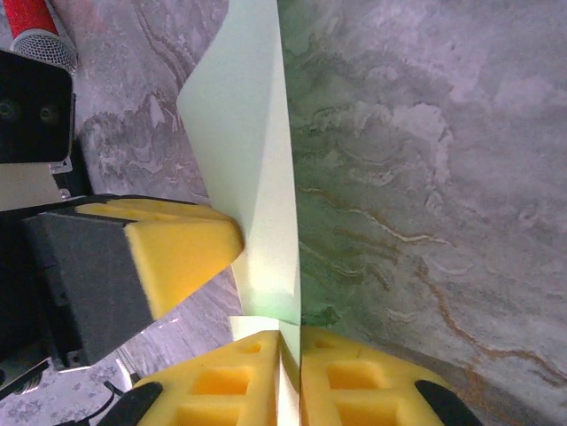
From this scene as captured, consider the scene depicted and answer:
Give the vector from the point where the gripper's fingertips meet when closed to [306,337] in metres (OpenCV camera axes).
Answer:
(0.004, -0.005, -0.008)

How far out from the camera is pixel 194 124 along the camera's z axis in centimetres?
15.7

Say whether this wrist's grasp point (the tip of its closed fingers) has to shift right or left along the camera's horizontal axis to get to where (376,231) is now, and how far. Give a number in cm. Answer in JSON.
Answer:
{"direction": "right", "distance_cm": 2.3}

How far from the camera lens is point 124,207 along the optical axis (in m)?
0.142

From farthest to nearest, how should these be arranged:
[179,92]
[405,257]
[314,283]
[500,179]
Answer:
[179,92]
[314,283]
[405,257]
[500,179]

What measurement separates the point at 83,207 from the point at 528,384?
0.150 meters

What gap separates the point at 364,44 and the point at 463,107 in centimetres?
2.8

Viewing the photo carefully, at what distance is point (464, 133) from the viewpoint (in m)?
0.066

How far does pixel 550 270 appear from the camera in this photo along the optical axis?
0.060 m

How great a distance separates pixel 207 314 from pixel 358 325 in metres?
0.128

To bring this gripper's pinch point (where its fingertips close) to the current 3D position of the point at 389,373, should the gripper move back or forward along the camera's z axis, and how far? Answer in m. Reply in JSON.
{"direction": "back", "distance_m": 0.025}

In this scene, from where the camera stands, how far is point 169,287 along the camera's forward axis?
0.393 ft

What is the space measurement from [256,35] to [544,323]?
0.105 meters

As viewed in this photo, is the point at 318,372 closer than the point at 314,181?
Yes

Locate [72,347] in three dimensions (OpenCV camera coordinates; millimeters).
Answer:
(-85, 54, 137)

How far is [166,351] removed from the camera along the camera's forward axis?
32.5 centimetres

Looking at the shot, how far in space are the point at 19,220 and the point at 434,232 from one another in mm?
143

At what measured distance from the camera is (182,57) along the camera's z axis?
15.4 centimetres

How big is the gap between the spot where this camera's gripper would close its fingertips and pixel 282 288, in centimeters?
2.8

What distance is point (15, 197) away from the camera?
0.139 meters

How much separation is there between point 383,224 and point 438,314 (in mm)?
25

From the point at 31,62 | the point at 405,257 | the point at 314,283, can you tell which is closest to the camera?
the point at 405,257

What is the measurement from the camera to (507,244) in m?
0.065

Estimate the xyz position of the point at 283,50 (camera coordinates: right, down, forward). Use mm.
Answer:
(0, -48, 101)

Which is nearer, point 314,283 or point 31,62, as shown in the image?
point 314,283

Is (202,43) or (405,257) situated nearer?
(405,257)

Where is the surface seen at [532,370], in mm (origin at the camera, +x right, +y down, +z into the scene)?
(48, 31, 67)
